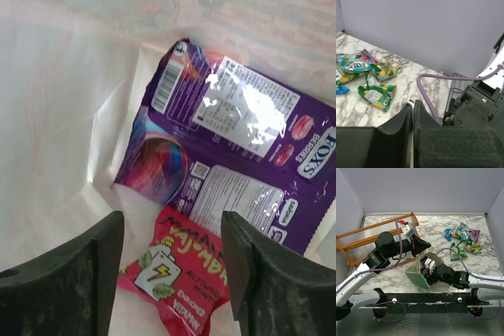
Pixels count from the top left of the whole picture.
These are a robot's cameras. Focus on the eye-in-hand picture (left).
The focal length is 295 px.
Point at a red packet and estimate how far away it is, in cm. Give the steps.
Pixel: (178, 281)
Opposite edges: (159, 315), (212, 233)
Size in the image = √((212 - 159)² + (315 - 233)²) = 98 px
Real size ≈ 8.1 cm
Distance from the camera = focal length · real size / size in the image = 295 · 8.1 / 98 = 24.4 cm
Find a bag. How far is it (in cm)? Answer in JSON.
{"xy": [20, 111], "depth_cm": 28.1}
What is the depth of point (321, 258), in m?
0.259
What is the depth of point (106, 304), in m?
0.113
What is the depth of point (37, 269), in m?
0.078
